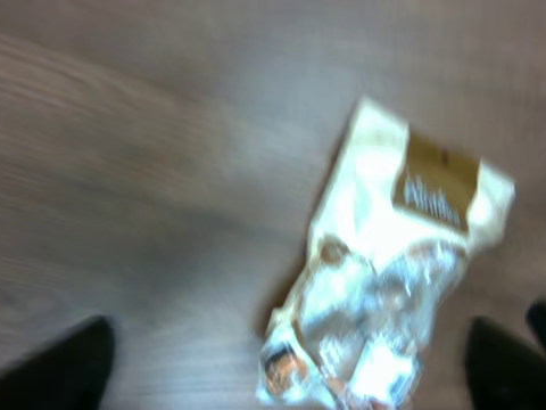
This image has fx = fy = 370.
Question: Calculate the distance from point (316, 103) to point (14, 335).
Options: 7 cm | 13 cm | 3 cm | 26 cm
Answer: 26 cm

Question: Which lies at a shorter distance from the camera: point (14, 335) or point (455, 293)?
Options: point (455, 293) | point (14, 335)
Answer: point (14, 335)

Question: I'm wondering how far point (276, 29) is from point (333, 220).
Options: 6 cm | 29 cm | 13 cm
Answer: 13 cm

